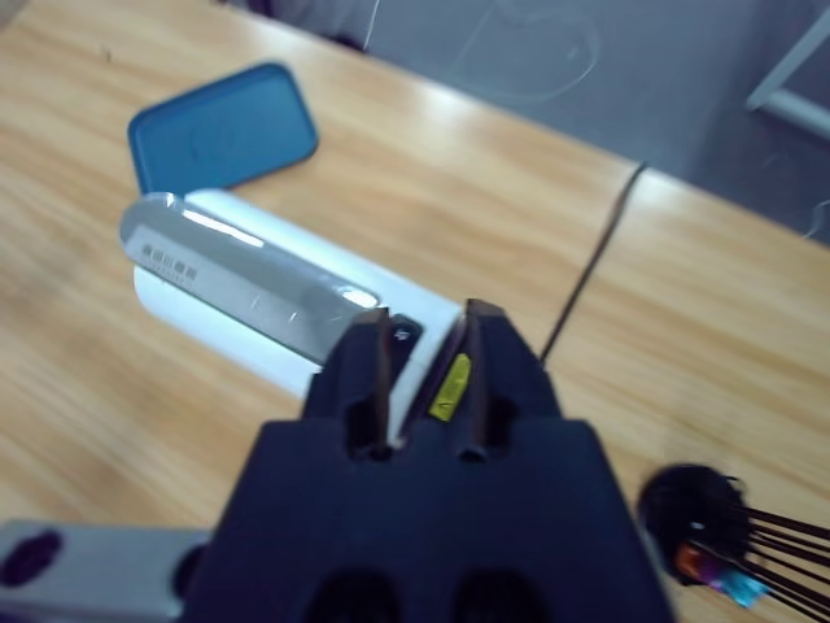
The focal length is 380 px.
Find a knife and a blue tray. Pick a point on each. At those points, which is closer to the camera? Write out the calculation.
Knife: pixel (248, 292), depth ≈ 22.2 cm
Blue tray: pixel (222, 130), depth ≈ 51.8 cm
Comparison: 22.2 < 51.8
Answer: knife
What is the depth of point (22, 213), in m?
0.50
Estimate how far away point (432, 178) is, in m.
0.49
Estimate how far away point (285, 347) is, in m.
0.22
